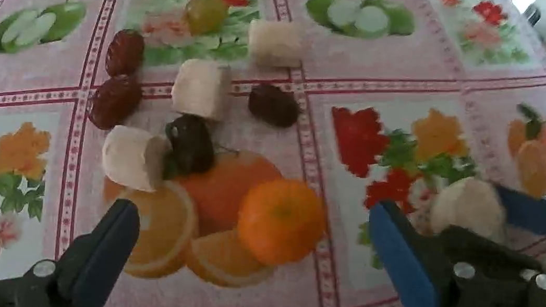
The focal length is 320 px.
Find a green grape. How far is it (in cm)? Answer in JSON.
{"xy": [206, 10], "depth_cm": 17.9}
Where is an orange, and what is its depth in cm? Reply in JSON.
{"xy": [282, 222], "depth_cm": 11.1}
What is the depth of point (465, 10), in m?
0.23
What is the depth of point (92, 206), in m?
0.13
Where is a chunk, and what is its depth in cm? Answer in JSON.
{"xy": [201, 87], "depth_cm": 14.1}
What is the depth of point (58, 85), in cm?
16.5
